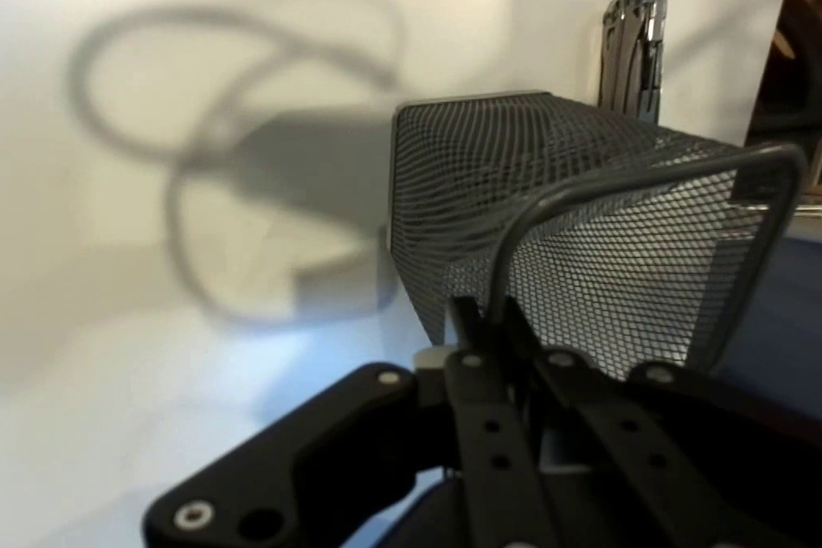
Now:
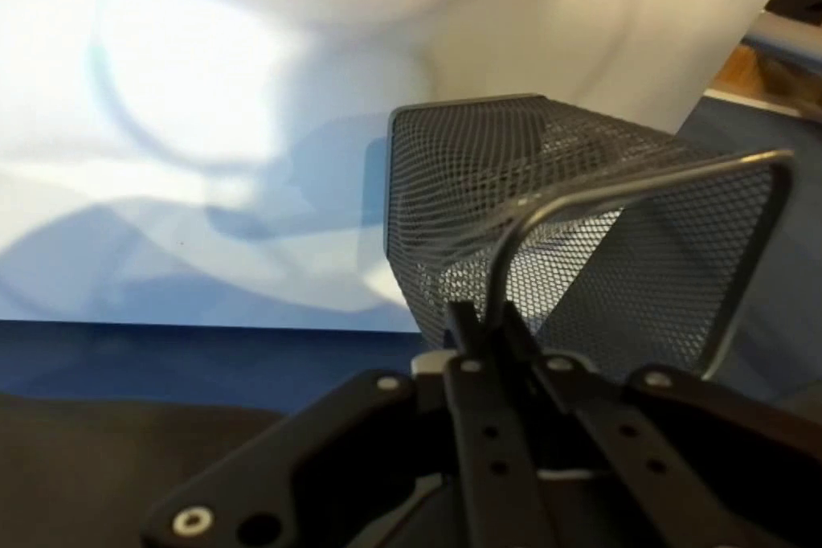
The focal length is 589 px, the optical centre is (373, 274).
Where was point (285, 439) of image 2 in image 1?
on the gripper
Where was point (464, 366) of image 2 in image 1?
on the gripper
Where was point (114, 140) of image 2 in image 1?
hidden
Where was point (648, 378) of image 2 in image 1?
on the gripper
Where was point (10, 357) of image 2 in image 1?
out of view
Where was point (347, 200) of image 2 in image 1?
hidden
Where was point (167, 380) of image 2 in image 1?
out of view
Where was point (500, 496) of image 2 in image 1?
on the gripper
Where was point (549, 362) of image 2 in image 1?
on the gripper
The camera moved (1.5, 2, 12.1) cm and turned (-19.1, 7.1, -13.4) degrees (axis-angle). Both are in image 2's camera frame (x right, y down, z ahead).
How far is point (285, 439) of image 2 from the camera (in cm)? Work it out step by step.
In image 1: it moves with the camera, so can't triangulate
Depth ≈ 10.2 cm
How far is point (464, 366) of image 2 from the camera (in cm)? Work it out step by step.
In image 1: it moves with the camera, so can't triangulate
Depth ≈ 12.7 cm
